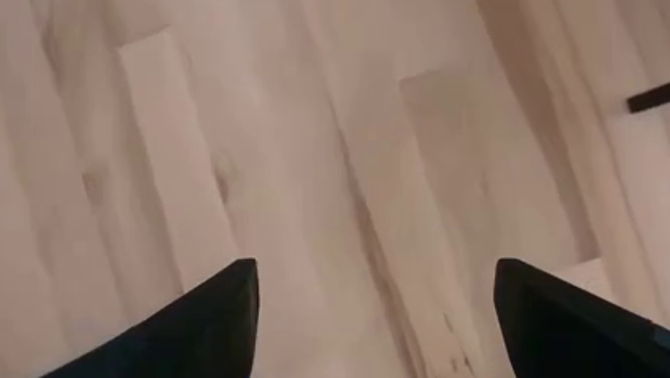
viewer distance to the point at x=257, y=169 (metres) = 0.361
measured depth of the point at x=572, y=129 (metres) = 0.345
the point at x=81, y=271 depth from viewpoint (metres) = 0.370
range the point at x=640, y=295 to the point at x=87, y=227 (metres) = 0.380
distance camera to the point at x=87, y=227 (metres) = 0.370
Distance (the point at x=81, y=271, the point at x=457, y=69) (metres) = 0.297
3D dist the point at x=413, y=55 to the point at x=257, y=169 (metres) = 0.131
